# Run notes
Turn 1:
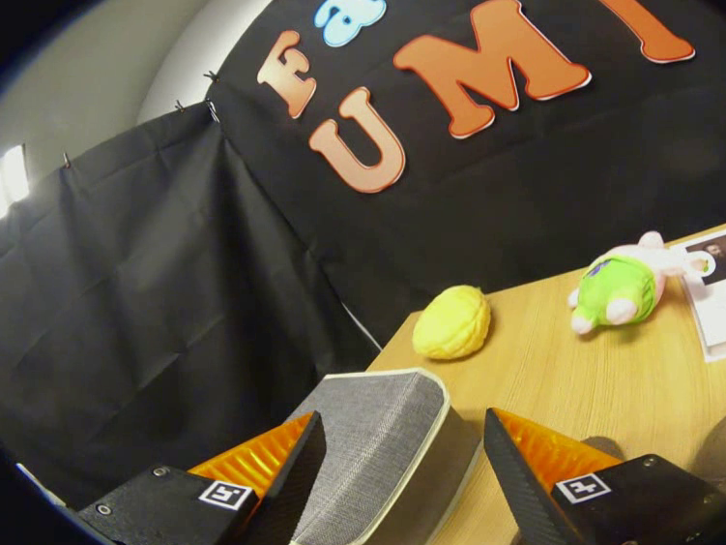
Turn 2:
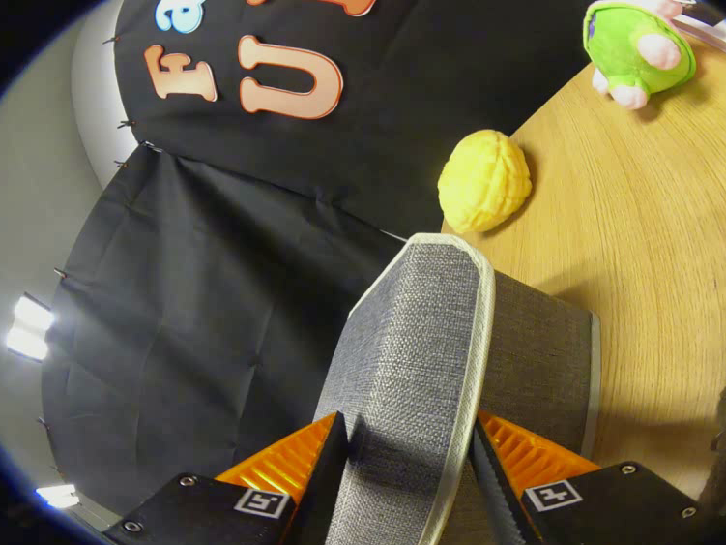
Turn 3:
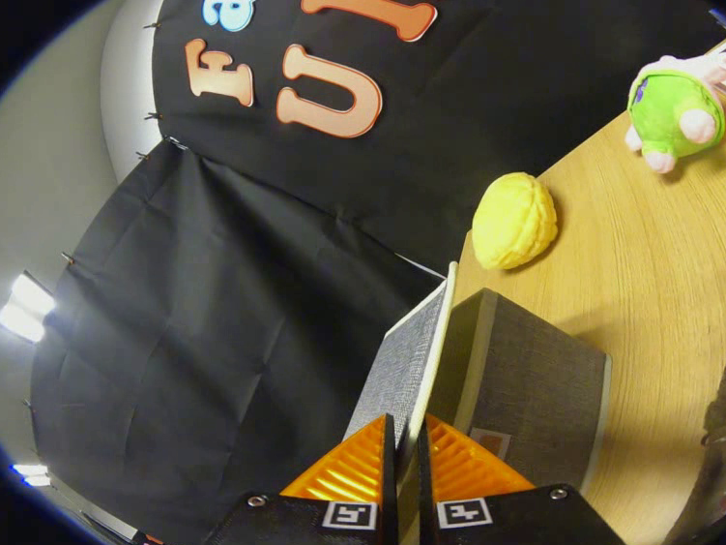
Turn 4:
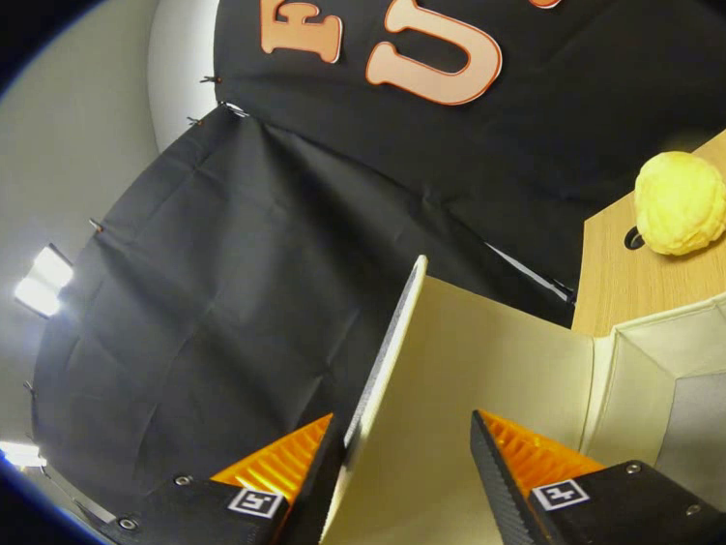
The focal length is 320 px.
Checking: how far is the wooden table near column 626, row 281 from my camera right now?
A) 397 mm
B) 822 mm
A) 397 mm

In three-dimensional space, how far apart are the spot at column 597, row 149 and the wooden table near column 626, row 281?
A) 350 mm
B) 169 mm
A) 350 mm

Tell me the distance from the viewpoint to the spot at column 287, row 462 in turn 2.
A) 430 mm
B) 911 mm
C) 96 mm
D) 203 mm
C) 96 mm

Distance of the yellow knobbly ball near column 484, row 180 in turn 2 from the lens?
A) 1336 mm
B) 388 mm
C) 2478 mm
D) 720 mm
B) 388 mm

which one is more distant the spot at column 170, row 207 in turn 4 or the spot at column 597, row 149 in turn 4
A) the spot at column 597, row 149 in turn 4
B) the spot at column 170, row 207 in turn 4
B) the spot at column 170, row 207 in turn 4

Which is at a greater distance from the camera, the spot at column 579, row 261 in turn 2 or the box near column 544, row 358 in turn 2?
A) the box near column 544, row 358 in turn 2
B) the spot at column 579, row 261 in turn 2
B) the spot at column 579, row 261 in turn 2

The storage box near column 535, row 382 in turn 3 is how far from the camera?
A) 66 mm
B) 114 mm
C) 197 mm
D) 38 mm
C) 197 mm

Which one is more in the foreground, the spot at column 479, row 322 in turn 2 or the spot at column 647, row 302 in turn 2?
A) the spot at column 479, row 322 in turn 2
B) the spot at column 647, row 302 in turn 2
A) the spot at column 479, row 322 in turn 2

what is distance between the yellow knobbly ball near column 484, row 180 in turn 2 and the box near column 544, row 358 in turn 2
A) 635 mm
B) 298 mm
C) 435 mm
B) 298 mm

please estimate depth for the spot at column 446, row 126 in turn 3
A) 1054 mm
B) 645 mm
B) 645 mm

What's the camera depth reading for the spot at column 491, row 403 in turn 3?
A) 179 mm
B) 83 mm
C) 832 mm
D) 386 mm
A) 179 mm

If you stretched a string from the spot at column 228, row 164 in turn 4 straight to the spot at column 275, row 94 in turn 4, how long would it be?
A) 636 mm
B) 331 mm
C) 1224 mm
B) 331 mm

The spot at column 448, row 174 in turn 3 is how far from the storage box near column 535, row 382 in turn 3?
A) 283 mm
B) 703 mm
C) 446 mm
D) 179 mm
B) 703 mm

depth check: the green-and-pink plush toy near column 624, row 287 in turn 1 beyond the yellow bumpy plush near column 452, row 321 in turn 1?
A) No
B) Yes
A) No

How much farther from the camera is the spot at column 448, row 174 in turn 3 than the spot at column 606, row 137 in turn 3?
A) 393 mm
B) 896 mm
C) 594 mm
A) 393 mm

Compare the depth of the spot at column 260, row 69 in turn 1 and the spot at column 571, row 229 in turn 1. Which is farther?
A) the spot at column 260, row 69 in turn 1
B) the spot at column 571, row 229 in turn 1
A) the spot at column 260, row 69 in turn 1

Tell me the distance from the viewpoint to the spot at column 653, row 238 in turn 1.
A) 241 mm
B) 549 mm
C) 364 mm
C) 364 mm

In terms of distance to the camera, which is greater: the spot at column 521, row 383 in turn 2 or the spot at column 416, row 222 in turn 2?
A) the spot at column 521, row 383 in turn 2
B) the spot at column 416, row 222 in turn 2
B) the spot at column 416, row 222 in turn 2

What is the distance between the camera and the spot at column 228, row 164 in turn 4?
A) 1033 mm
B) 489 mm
A) 1033 mm

